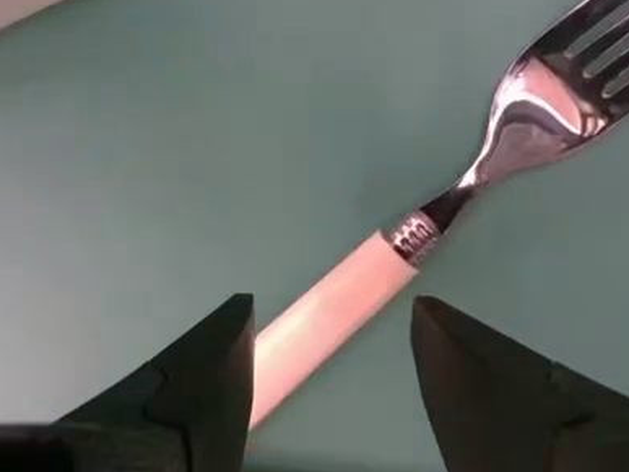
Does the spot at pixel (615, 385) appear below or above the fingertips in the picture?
below
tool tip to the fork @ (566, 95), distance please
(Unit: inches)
2.4
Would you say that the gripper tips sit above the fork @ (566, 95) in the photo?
no
